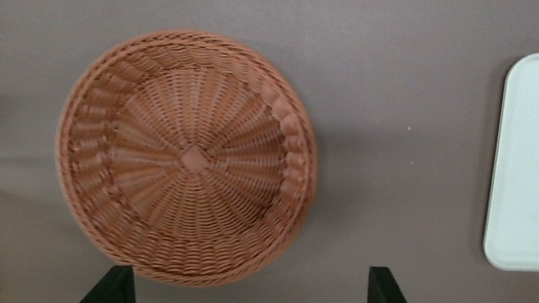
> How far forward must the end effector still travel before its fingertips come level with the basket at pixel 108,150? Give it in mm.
325mm
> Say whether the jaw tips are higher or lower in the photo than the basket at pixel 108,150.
lower
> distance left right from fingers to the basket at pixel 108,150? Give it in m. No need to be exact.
left: 0.20m
